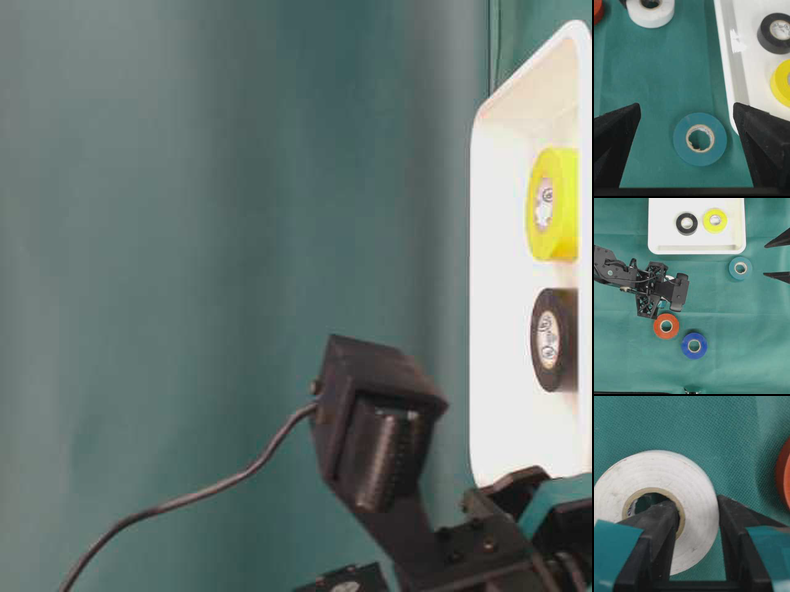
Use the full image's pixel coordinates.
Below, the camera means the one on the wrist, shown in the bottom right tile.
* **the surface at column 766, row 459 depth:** 0.165 m
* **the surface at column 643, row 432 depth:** 0.164 m
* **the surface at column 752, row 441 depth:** 0.163 m
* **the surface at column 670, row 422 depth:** 0.162 m
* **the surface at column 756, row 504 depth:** 0.146 m
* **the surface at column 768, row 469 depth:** 0.166 m
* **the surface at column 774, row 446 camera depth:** 0.164 m
